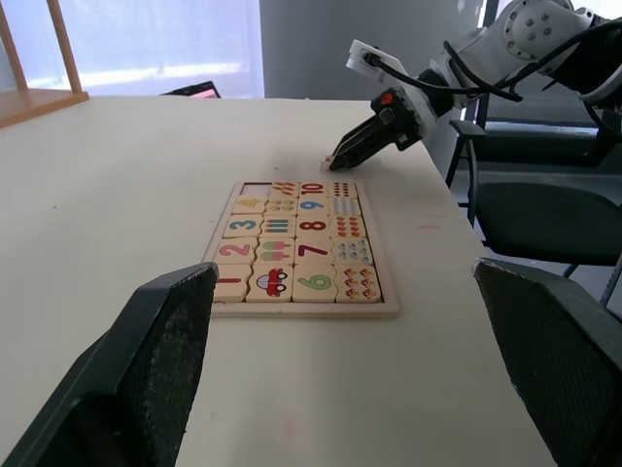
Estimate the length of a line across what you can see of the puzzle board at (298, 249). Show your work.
Actual size ≈ 12.9 cm
Edge pixels: (207, 249), (381, 249)
Size in pixels = 381 − 207 = 174 px
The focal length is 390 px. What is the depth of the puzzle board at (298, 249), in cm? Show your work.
Distance = focal length × actual size ÷ size in pixels = 390 × 12.9 ÷ 174 = 28.9 cm
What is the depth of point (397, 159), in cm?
46.4
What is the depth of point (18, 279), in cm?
25.2
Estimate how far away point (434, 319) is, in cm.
22.7
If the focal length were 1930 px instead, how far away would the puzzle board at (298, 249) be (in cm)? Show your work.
Distance = focal length × actual size ÷ size in pixels = 1930 × 12.9 ÷ 174 = 143.1 cm
